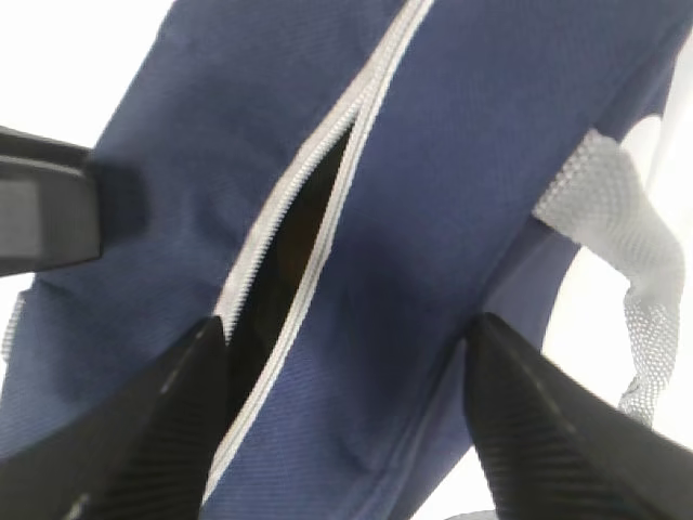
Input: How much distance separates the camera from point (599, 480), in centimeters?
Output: The camera is 6.3 centimeters from point (599, 480).
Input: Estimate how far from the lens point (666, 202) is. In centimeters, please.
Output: That's 27.8 centimeters.
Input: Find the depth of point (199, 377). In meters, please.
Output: It's 0.099 meters away.
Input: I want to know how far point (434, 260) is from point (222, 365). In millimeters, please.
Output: Roughly 51 millimeters.
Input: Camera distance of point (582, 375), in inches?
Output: Around 11.6 inches.
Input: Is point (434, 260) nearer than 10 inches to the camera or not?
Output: yes
